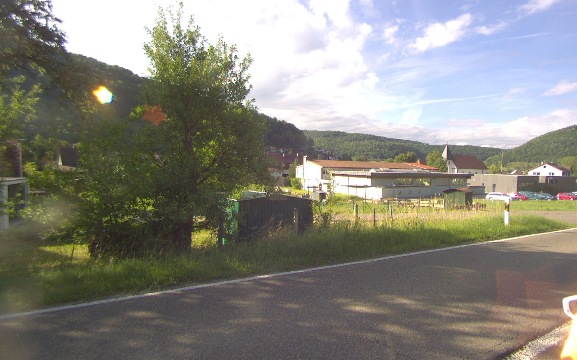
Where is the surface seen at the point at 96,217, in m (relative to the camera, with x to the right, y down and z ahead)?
(-4.12, 0.72, 6.29)

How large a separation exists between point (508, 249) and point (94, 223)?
8.91 meters

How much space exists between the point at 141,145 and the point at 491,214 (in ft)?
38.3

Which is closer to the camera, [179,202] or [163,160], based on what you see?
[179,202]

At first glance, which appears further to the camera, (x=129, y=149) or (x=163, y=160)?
(x=129, y=149)

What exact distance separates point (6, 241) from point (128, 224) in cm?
842

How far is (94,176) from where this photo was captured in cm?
619

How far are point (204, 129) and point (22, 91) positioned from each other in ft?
24.9

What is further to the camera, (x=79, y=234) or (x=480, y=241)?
(x=480, y=241)

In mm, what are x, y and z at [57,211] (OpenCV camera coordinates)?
(-4566, 547, 5786)

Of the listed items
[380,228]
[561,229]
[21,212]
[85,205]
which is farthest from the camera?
[561,229]

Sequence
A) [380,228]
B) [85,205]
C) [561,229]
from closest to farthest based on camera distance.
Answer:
[85,205]
[380,228]
[561,229]

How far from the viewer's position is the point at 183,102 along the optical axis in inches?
233

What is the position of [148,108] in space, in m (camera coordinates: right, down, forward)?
(-2.89, -1.45, 6.04)

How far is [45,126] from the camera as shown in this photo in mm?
5281

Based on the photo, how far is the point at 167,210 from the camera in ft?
16.6

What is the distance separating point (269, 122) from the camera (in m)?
7.16

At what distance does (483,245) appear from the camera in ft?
23.0

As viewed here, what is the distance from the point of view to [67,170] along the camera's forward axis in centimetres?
678

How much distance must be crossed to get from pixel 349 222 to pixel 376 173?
52.5 meters

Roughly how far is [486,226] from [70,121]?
1091 cm

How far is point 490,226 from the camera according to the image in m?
9.06

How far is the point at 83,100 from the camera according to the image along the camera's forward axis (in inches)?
345
